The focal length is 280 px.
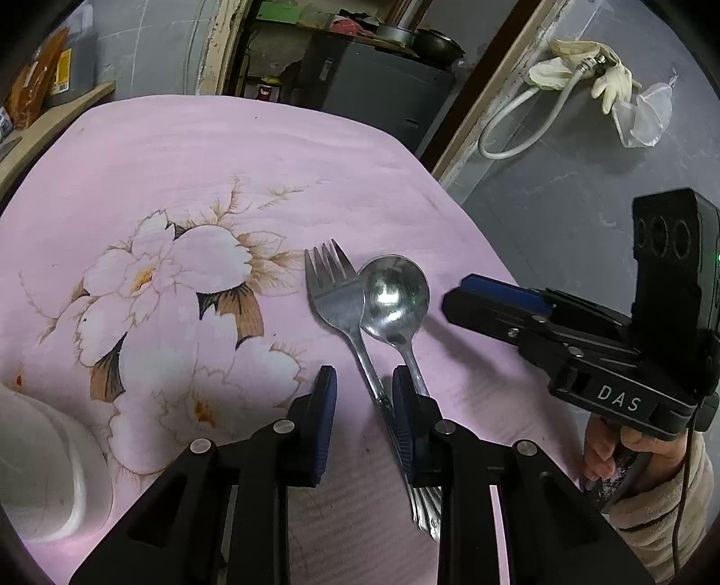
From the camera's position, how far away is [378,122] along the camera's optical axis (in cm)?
90.6

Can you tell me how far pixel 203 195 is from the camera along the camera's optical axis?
149 millimetres

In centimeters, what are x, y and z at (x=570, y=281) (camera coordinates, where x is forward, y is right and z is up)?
(55.6, 53.2, 5.7)

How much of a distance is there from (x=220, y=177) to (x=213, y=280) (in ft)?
0.301

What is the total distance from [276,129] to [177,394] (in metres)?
0.250

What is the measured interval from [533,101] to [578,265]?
1.643 ft

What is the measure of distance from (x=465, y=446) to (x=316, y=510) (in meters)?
0.066

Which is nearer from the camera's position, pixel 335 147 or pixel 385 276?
pixel 385 276

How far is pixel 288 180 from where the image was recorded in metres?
0.189

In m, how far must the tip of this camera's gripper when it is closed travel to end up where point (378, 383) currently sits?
0.009

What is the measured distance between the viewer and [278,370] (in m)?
0.115

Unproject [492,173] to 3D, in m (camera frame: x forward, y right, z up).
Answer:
(0.745, 0.420, 0.418)

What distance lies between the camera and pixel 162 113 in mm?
179

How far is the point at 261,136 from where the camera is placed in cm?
20.8

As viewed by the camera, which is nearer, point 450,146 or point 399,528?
point 399,528

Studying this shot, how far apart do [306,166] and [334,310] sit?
0.464 feet

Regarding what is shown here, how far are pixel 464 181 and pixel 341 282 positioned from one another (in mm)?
836

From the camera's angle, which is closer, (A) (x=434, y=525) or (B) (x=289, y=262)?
(A) (x=434, y=525)

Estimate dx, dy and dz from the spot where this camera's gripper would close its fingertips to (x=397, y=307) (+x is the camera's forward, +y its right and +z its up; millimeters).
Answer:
(8, 18, 33)

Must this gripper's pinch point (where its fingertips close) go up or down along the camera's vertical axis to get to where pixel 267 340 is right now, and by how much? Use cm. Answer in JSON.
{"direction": "up", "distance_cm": 1.8}

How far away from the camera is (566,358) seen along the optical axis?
8.3 centimetres

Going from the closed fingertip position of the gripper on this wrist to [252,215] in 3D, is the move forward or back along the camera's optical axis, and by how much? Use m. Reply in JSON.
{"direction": "forward", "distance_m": 0.026}

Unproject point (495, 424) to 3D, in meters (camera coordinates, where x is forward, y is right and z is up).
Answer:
(0.132, 0.075, -0.068)

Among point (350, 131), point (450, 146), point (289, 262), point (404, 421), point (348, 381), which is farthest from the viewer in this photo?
point (450, 146)

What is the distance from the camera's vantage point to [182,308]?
0.107 metres

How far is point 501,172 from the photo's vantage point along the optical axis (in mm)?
715

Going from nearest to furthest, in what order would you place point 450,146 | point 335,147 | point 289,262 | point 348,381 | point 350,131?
1. point 348,381
2. point 289,262
3. point 335,147
4. point 350,131
5. point 450,146
